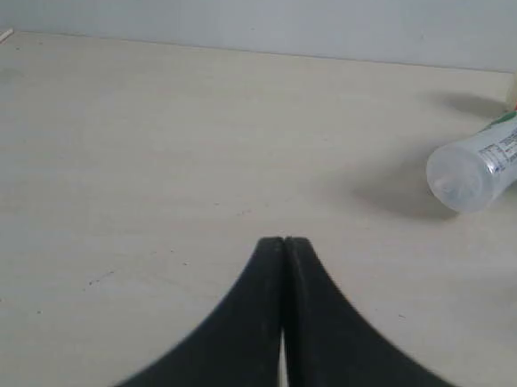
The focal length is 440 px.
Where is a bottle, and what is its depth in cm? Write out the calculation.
Pixel: (472, 169)
Edge pixels: (482, 130), (510, 184)
Apparent size = √((510 − 482)² + (184 − 130)²) = 61 px
Actual size ≈ 5.5 cm
Distance from the camera = focal length × actual size ÷ apparent size = 440 × 5.5 ÷ 61 = 39.7 cm
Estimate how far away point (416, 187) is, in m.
0.431
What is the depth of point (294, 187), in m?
0.416
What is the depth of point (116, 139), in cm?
45.6
